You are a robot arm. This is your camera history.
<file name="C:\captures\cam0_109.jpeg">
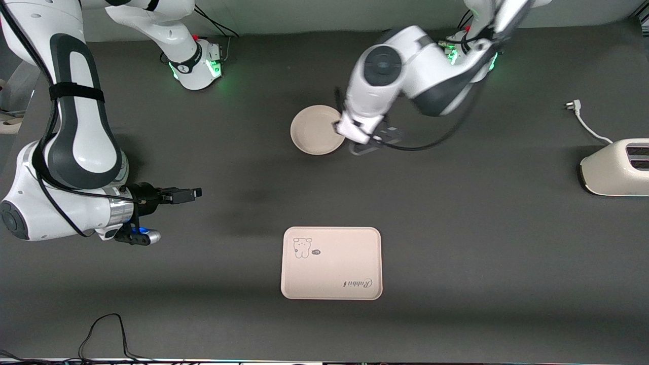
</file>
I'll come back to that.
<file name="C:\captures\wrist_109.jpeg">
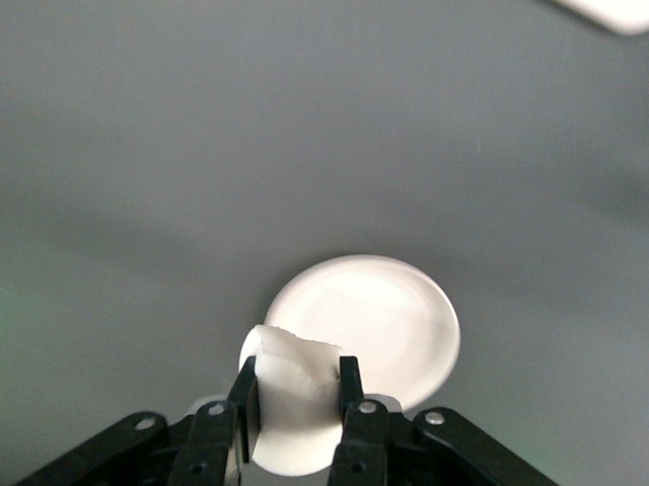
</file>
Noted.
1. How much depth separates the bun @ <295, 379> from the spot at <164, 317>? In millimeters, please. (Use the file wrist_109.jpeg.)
290 millimetres.
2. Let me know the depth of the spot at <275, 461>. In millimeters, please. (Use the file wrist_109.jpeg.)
145 millimetres.
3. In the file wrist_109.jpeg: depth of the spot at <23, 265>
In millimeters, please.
403 millimetres.
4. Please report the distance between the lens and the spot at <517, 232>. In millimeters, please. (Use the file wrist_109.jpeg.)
391 millimetres.
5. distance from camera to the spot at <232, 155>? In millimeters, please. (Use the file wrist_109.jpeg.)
361 millimetres.
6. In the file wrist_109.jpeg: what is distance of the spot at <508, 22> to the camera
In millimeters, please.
321 millimetres.
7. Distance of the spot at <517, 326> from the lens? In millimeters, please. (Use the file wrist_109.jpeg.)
434 millimetres.
